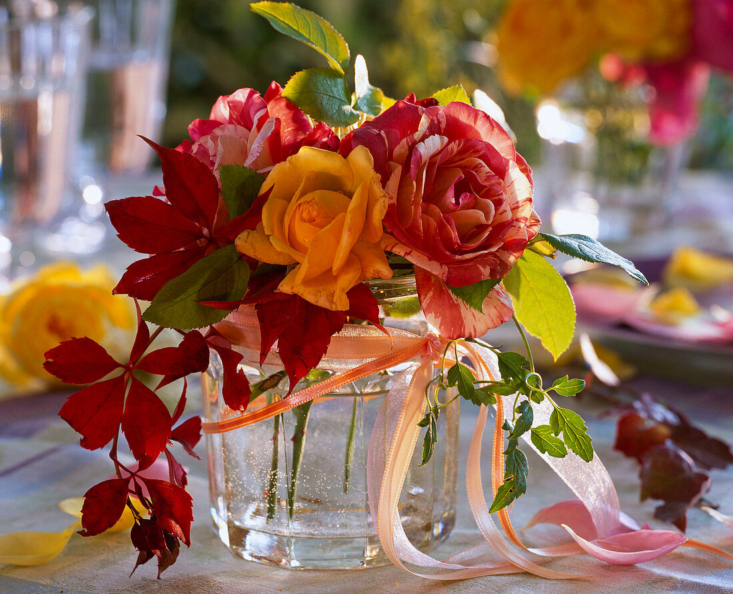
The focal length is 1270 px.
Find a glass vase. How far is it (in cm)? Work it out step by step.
Location: (323, 466)
Opposite edges: (220, 536), (444, 395)
Span in pixels = √((444 - 220)² + (536 - 395)²) = 265 px
Physical span ≈ 10.7 cm
Depth = focal length × physical span / span in pixels = 1270 × 10.7 / 265 = 51.3 cm
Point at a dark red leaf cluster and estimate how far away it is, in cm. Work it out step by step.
Location: (138, 431)
Opposite edges: (158, 574), (199, 213)
Span in pixels = √((199 - 158)² + (574 - 213)²) = 363 px
Physical span ≈ 13.8 cm
Depth = focal length × physical span / span in pixels = 1270 × 13.8 / 363 = 48.3 cm
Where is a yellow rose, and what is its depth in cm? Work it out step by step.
Location: (322, 225)
Opposite edges: (316, 303), (328, 151)
Span in pixels = √((328 - 316)² + (303 - 151)²) = 152 px
Physical span ≈ 5.5 cm
Depth = focal length × physical span / span in pixels = 1270 × 5.5 / 152 = 46.0 cm
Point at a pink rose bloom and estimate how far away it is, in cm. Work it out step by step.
Location: (452, 205)
Opposite edges: (422, 105), (490, 328)
Span in pixels = √((490 - 422)² + (328 - 105)²) = 233 px
Physical span ≈ 8.5 cm
Depth = focal length × physical span / span in pixels = 1270 × 8.5 / 233 = 46.3 cm
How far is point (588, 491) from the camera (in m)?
0.536
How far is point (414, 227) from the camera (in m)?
0.455
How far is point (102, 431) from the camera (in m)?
0.475
